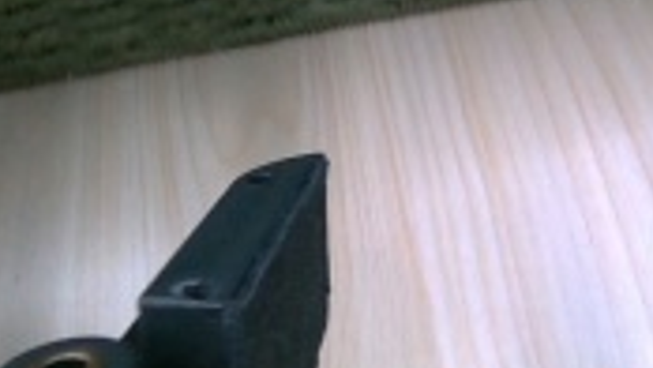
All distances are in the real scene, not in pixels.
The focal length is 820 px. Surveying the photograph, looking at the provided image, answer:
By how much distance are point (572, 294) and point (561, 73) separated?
0.088m

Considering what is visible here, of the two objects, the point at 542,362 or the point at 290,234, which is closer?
the point at 290,234

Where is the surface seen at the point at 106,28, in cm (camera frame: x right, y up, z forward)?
(-7.4, 5.4, 29.5)

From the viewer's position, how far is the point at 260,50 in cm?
31.0

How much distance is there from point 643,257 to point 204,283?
7.83 inches

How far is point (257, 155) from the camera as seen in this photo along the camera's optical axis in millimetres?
283

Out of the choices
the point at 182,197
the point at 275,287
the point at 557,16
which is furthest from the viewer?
the point at 557,16

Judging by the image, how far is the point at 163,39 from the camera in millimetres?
303

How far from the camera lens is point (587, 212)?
252 mm

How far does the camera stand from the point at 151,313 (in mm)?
71

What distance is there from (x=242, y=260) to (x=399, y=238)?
0.183 m

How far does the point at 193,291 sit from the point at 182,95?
23.7 cm

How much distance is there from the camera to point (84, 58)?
11.98 inches

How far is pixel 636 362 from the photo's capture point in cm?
22.3

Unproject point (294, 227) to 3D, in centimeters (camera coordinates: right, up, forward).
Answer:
(-0.3, -0.4, 8.5)

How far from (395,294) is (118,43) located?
0.136 meters

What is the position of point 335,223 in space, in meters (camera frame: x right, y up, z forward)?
(0.004, -0.012, 0.263)

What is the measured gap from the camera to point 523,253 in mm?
247

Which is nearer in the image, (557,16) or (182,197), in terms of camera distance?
(182,197)

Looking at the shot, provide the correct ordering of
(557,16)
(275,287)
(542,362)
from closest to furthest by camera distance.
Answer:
(275,287) < (542,362) < (557,16)

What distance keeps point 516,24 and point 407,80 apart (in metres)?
0.049

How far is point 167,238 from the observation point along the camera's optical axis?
269mm
